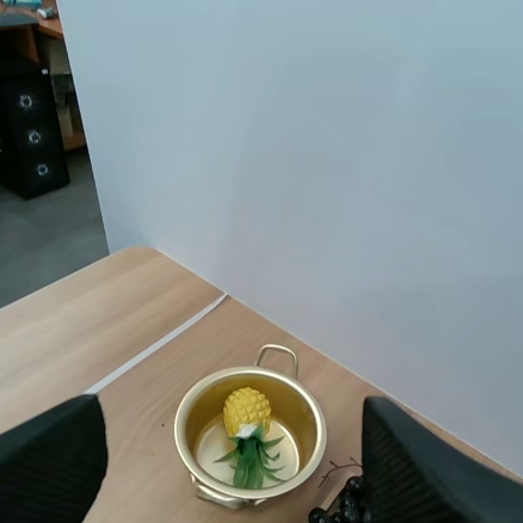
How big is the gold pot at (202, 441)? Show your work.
True size: about 16.3 cm
Edges: (183, 461), (315, 400)
Apparent size = sqrt((315 - 183)^2 + (461 - 400)^2) = 145 px
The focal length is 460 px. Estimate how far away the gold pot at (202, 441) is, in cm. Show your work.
Depth = focal length * true size / apparent size = 460 * 16.3 / 145 = 51.7 cm
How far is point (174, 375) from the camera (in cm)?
63.4
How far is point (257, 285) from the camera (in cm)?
71.5
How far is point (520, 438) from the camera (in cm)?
54.7
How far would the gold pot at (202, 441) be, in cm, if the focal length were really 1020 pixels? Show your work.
Depth = focal length * true size / apparent size = 1020 * 16.3 / 145 = 114.7 cm
